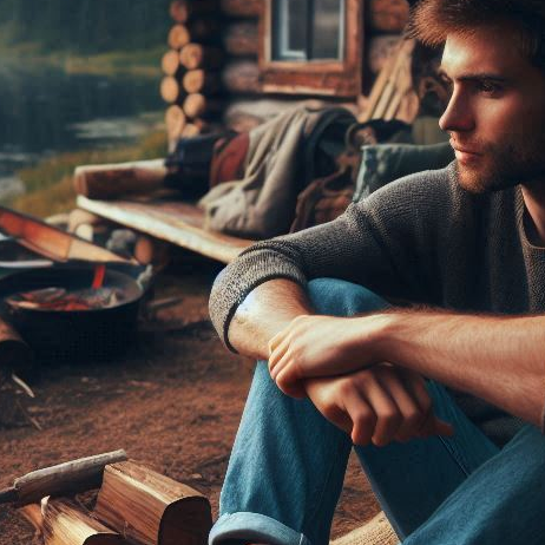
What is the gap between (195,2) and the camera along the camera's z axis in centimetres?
894

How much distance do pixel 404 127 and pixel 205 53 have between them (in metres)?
3.33

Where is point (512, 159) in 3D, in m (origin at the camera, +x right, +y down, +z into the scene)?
(0.51, -0.24, 2.14)

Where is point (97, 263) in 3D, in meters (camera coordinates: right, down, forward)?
(-1.20, -0.06, 6.46)

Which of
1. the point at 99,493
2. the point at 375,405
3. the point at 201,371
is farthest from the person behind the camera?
the point at 201,371

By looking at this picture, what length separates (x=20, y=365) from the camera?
5.48m

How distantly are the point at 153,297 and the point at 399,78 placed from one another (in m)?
2.46

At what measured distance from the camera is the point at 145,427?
4.77 meters

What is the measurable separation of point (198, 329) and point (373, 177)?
1.96 meters

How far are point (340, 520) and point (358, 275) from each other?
1.41m

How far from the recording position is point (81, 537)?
9.88 ft

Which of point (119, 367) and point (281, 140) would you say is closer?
point (119, 367)

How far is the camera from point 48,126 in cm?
3282

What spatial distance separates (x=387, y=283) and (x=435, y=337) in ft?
2.68

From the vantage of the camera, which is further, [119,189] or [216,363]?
[119,189]

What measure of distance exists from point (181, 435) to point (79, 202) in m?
4.44

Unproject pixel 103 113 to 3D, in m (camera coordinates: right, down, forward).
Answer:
(-6.43, -6.00, 36.04)

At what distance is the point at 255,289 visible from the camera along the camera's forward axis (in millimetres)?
2382

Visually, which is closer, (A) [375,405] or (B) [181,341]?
(A) [375,405]

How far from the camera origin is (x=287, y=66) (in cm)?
851

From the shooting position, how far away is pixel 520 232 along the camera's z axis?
2.35 metres

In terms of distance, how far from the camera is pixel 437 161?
5.17 meters

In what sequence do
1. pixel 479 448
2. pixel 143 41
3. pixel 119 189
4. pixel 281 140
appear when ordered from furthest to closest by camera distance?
pixel 143 41, pixel 119 189, pixel 281 140, pixel 479 448
